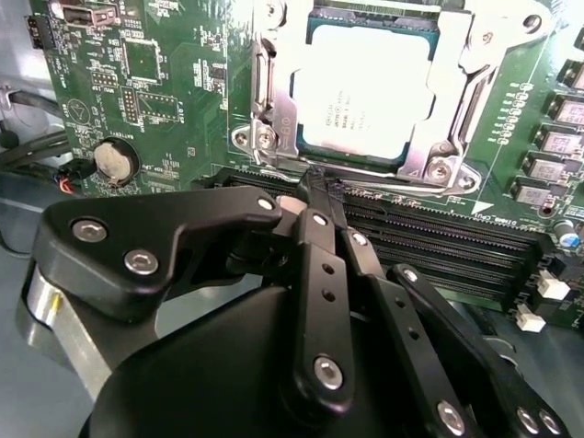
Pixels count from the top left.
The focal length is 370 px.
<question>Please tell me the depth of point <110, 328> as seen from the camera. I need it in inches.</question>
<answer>That's 2.6 in.</answer>
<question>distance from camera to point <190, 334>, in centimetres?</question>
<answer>Around 6.6 cm.</answer>
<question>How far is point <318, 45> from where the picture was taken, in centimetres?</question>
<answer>The camera is 12.3 cm from point <318, 45>.</answer>
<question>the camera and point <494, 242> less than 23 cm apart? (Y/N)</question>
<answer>Y</answer>
